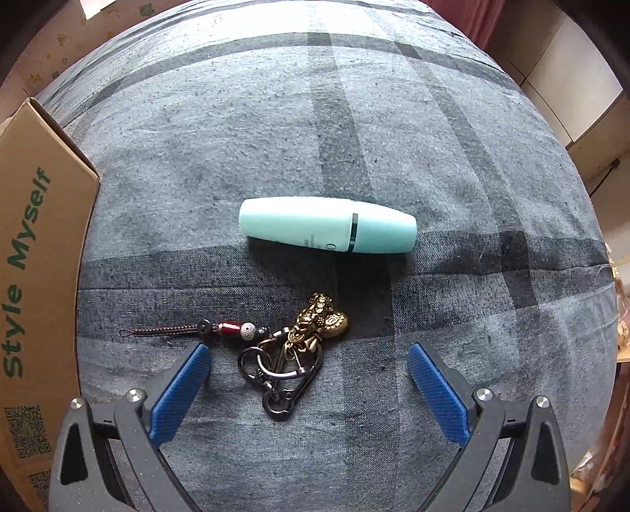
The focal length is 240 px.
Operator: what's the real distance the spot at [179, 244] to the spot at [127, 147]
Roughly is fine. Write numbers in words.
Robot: One hundred twenty-six millimetres
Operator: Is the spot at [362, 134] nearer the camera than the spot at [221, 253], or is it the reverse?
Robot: The spot at [221, 253]
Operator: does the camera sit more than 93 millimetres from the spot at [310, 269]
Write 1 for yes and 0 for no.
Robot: 1
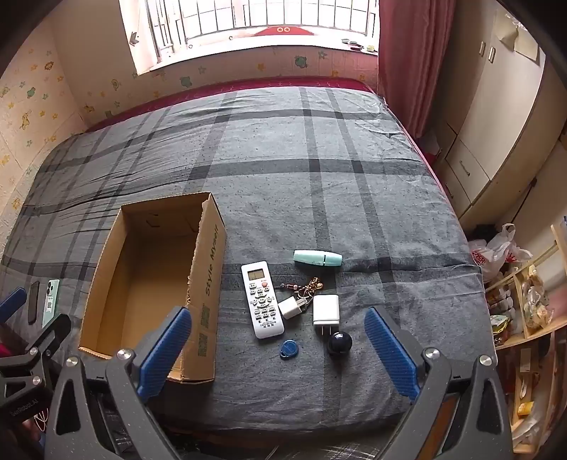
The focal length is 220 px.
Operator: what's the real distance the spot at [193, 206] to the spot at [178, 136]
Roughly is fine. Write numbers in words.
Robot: Four hundred seventy-six millimetres
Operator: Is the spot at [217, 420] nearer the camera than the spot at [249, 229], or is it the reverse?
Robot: The spot at [217, 420]
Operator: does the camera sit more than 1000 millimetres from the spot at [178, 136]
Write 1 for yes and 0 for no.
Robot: 0
